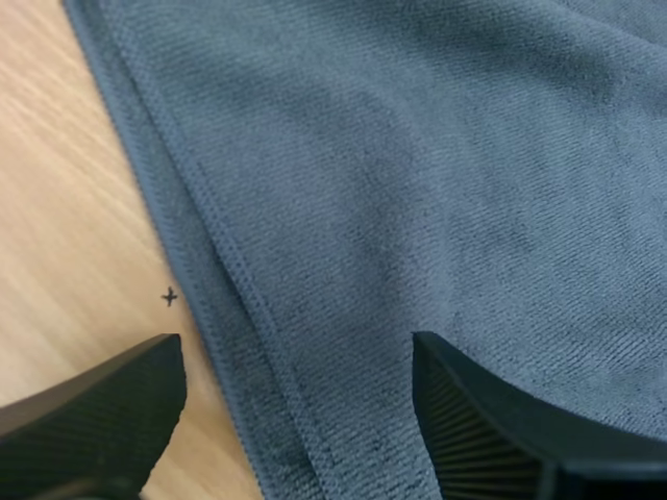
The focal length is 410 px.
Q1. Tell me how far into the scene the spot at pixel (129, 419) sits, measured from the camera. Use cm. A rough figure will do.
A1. Maybe 9 cm.

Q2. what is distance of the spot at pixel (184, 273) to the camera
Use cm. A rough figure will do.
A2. Roughly 12 cm.

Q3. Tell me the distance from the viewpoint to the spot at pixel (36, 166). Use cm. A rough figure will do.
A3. Roughly 11 cm.

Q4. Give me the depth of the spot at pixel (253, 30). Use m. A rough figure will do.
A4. Approximately 0.14 m.

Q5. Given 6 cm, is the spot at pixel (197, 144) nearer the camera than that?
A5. No.

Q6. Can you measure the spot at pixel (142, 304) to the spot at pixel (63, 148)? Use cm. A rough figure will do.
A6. Just about 5 cm.

